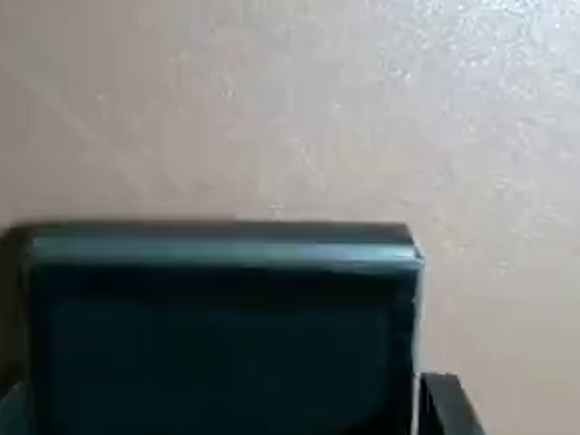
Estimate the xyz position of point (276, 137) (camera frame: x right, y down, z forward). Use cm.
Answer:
(-0.3, -1.6, 15.4)

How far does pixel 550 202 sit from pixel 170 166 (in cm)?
7.7

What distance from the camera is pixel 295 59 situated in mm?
151

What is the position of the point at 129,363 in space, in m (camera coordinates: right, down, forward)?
(-0.029, 0.026, 0.142)

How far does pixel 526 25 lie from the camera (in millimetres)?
151

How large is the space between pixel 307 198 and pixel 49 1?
0.207 ft

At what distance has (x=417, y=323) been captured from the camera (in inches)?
5.72

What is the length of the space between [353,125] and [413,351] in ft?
0.145

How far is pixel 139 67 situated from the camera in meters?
0.149

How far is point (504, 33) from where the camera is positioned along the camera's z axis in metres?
0.151

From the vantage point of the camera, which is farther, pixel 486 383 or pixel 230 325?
pixel 486 383

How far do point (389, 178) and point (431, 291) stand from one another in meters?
0.025

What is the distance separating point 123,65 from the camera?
0.149 m

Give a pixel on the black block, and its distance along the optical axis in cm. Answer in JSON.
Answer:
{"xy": [218, 313], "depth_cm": 14.1}

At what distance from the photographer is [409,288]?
143mm

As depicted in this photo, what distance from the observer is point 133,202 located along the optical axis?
155 mm

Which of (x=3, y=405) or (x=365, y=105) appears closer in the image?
(x=3, y=405)
